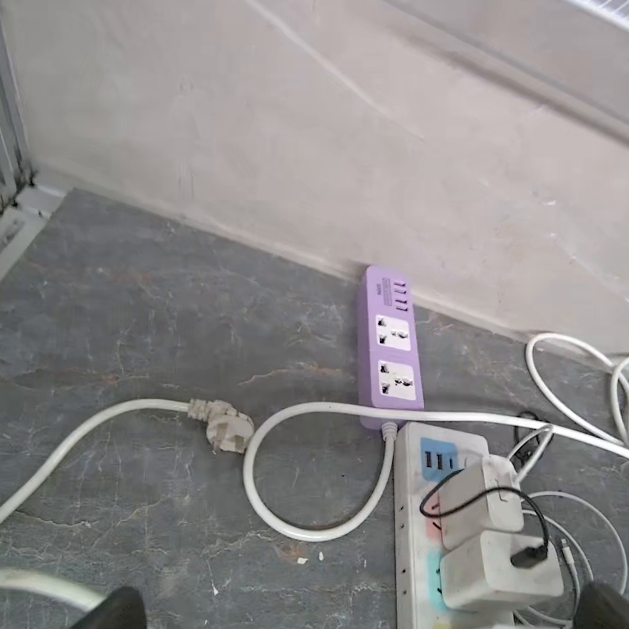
(1) If you swept your gaze across the photo from one side edge to the other, which edge, right or left, should you start from to reach the white power strip @ (434,450) as late as possible?
(A) left
(B) right
Solution: A
(2) From the camera's view, to sweep the white power strip @ (434,450) away from the gripper, do you sweep to the left?
(A) yes
(B) no
Solution: B
